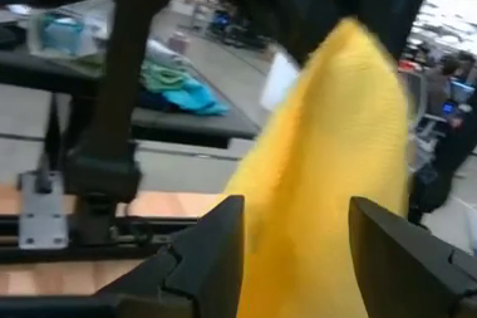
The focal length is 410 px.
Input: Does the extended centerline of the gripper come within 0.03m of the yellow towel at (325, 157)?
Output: yes
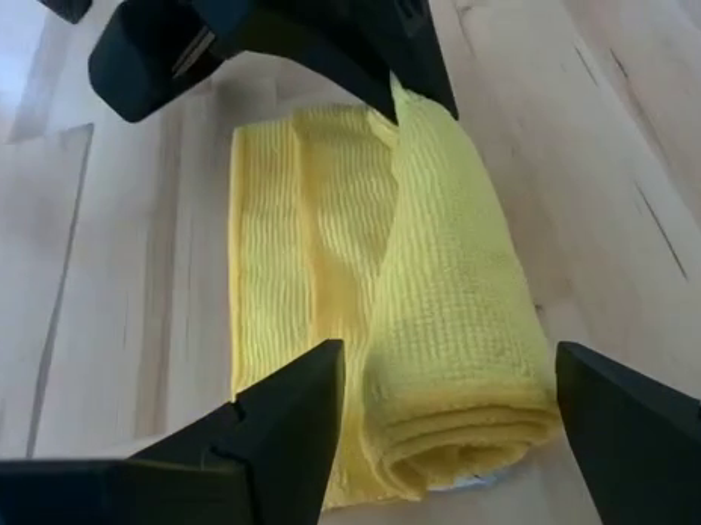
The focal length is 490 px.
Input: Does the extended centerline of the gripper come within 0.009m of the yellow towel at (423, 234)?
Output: no
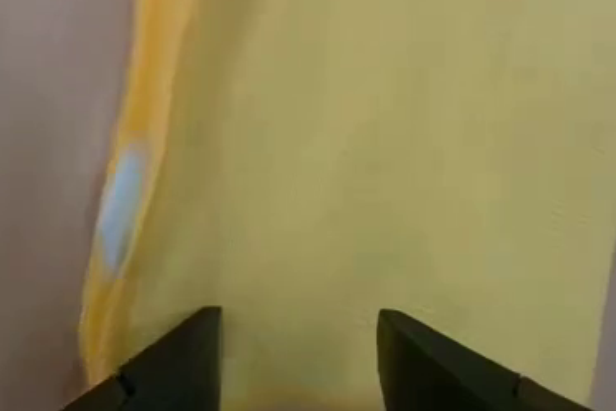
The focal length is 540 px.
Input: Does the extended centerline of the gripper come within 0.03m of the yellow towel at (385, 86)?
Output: no
